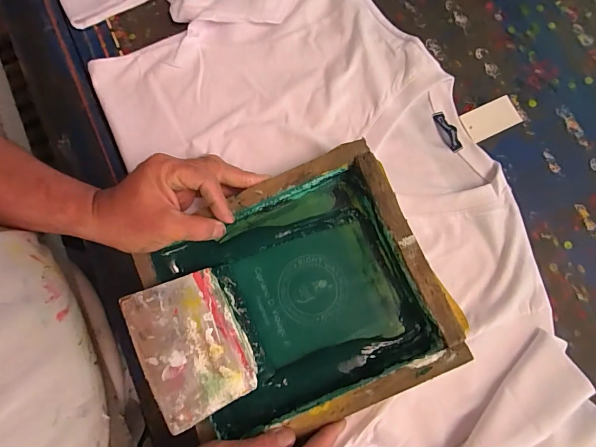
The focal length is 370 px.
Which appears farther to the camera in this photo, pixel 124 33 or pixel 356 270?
pixel 124 33

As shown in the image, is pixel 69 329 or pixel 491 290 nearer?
pixel 69 329

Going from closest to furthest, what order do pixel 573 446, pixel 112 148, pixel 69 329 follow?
1. pixel 69 329
2. pixel 573 446
3. pixel 112 148

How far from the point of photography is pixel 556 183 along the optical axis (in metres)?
0.437

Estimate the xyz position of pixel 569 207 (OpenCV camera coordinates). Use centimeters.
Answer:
(31.6, -1.8, 43.0)

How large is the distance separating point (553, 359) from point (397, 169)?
0.831 feet

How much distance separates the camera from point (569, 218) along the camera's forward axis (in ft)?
1.402

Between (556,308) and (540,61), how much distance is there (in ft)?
0.990

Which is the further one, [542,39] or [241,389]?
[542,39]

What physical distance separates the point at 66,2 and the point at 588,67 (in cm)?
66.0

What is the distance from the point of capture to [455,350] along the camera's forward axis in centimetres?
34.1

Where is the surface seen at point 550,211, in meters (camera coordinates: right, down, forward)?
(0.292, -0.014, 0.428)

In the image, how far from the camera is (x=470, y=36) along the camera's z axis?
467mm

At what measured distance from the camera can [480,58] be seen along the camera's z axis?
462 millimetres

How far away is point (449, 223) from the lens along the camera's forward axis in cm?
41.6

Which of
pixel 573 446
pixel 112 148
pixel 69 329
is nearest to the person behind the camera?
pixel 69 329

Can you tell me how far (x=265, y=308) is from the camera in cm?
39.8

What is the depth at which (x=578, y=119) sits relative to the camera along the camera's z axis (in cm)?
45.0

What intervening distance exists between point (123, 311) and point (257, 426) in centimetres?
16.6

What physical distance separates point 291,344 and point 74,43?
1.497ft

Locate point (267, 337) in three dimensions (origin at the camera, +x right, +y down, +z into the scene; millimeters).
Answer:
(-33, 121, 392)

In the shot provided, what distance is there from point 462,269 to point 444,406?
0.143m

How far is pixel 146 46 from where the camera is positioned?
45.5 centimetres
